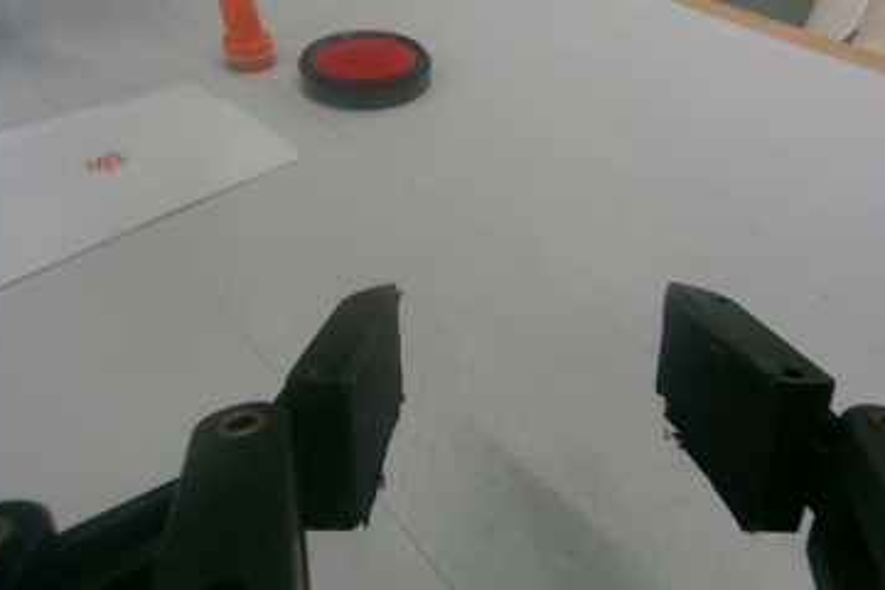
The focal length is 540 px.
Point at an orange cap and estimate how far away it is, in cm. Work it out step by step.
Pixel: (247, 40)
Edges: (224, 36), (268, 33)
Size in the image = sqrt((268 - 224)^2 + (36 - 33)^2) = 44 px
True size: about 2.2 cm
Depth = focal length * true size / size in the image = 540 * 2.2 / 44 = 27.0 cm
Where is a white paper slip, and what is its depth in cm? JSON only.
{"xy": [84, 175], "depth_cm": 21.9}
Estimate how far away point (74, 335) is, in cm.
16.5
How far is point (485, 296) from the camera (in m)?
0.18
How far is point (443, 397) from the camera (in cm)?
15.7
